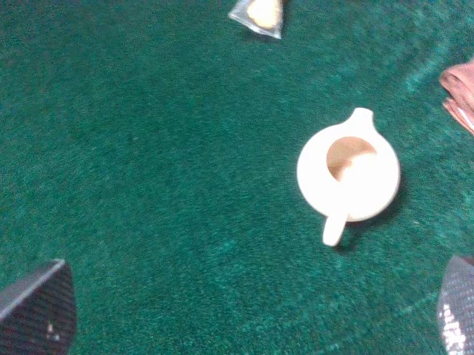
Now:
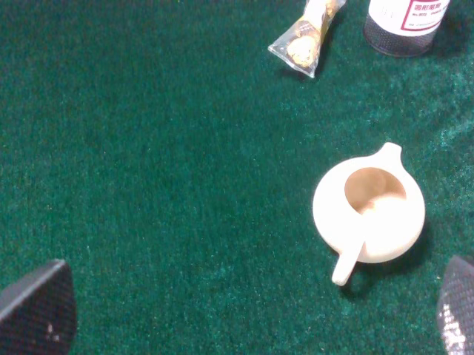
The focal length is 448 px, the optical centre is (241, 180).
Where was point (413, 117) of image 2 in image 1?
[379, 66]
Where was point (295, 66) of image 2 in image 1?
[259, 29]
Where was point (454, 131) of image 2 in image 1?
[418, 74]
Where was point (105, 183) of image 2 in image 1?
[102, 179]
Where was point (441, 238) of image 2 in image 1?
[413, 183]
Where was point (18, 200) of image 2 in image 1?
[24, 207]
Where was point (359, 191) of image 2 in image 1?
[337, 155]
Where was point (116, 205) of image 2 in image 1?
[117, 200]
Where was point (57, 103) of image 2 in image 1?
[34, 103]
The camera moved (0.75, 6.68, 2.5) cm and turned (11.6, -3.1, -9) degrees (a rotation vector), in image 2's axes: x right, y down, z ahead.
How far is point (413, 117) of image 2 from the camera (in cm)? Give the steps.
Match in image 1: (379, 66)
Lens distortion: small
Corrected for the turn = (379, 66) rotated by (-11.6, 3.1, 9) degrees = (411, 182)
Disparity in y = 182 - 117 = 65 px
Pixels from centre = 182 - 180 = 2 px
Depth = (focal length * move down - pixels from centre * move ahead) / disparity = (448 * 6.68 - 2 * 2.5) / 65 = (2992.64 - 5) / 65 = 2987.64 / 65 = 46.0 cm
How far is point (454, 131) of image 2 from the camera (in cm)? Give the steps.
Match in image 1: (418, 74)
Lens distortion: small
Corrected for the turn = (418, 74) rotated by (-11.6, 3.1, 9) degrees = (450, 196)
Disparity in y = 196 - 131 = 65 px
Pixels from centre = 196 - 180 = 16 px
Depth = (focal length * move down - pixels from centre * move ahead) / disparity = (448 * 6.68 - 16 * 2.5) / 65 = (2992.64 - 40) / 65 = 2952.64 / 65 = 45.4 cm
